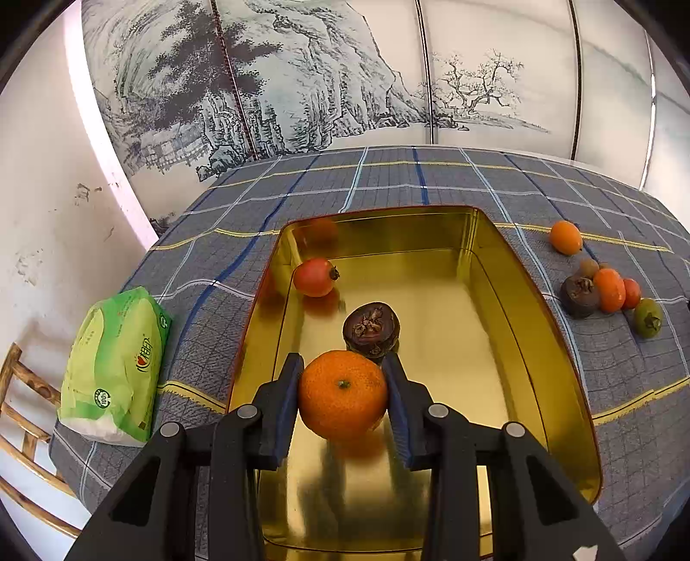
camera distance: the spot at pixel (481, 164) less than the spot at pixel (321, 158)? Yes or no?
Yes.

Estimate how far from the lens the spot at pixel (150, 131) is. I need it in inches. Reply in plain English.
The distance from the camera to the spot at pixel (150, 131) is 21.0 in.

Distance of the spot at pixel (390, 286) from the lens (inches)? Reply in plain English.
The camera's distance to the spot at pixel (390, 286) comes out to 8.7 in.

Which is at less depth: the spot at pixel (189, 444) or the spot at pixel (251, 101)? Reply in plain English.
Of the spot at pixel (251, 101) and the spot at pixel (189, 444), the one nearer the lens is the spot at pixel (189, 444).

